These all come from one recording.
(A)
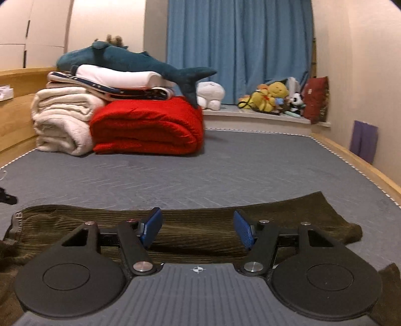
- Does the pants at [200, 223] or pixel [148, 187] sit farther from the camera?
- Pixel [148, 187], by depth.
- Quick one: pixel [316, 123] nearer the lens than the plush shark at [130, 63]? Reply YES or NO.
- NO
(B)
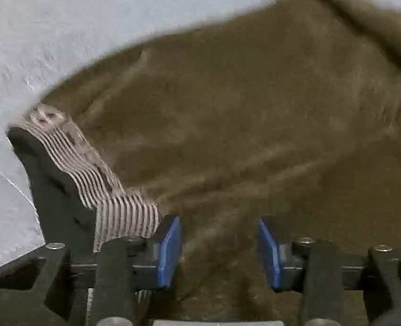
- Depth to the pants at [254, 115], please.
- Looks like 12.4 inches.
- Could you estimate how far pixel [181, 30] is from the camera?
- That's 15.2 inches.
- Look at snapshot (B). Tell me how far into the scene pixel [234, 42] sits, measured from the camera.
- Its depth is about 14.6 inches.
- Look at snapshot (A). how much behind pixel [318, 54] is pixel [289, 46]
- Around 15.6 inches, I think.
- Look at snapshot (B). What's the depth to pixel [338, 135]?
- Maybe 11.9 inches.
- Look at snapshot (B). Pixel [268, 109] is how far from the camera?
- I'd say 12.6 inches.
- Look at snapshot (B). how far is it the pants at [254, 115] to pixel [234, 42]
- About 4.2 inches.
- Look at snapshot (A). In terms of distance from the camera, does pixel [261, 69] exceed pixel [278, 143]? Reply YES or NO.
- YES
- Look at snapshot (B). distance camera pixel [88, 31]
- About 16.1 inches from the camera.
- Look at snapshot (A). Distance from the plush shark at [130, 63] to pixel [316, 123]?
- roughly 54.7 inches
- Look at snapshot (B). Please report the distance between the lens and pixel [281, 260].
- It's 4.0 inches away.
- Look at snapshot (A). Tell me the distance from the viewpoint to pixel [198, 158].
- 34.5 inches, roughly.
